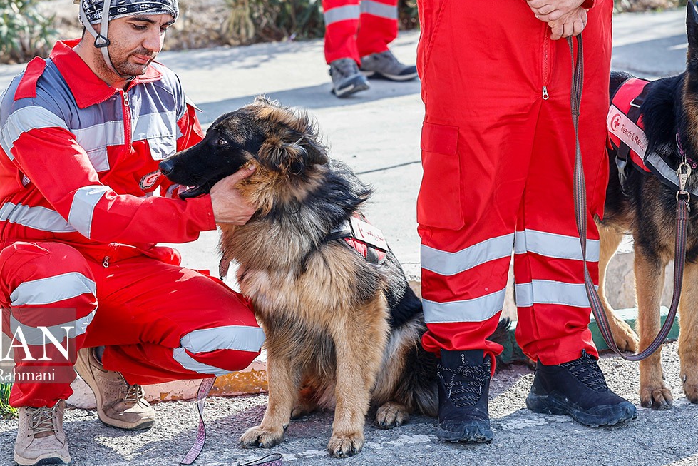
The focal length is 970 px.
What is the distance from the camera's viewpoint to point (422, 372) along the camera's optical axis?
3745 millimetres

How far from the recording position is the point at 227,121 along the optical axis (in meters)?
3.31

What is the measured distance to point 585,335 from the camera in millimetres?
3738

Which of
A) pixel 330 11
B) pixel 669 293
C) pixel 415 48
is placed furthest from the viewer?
pixel 415 48

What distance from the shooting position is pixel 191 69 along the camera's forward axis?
8.09 metres

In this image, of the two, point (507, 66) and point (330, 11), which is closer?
point (507, 66)

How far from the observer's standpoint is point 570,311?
3.69 m

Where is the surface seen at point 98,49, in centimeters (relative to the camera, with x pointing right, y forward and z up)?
(-89, 340, 65)

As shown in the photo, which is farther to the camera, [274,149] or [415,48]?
[415,48]

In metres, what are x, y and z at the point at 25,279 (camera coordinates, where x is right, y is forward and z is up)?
(-1.08, 3.21, -0.15)

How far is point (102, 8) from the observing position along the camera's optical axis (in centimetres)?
339

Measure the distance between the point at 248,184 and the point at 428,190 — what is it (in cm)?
66

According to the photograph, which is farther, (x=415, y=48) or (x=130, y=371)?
(x=415, y=48)

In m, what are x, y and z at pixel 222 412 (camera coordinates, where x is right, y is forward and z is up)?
(-0.50, 3.84, -0.71)

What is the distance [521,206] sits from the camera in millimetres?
3667

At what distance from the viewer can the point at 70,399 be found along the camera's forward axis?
385cm

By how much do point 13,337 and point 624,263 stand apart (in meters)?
2.94

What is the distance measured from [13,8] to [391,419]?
5.98m

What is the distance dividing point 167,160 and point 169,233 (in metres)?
0.26

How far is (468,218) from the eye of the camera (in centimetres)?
348

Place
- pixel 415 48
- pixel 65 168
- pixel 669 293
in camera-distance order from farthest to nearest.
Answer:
pixel 415 48, pixel 669 293, pixel 65 168

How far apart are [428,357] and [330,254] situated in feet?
2.20

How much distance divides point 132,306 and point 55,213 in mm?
430
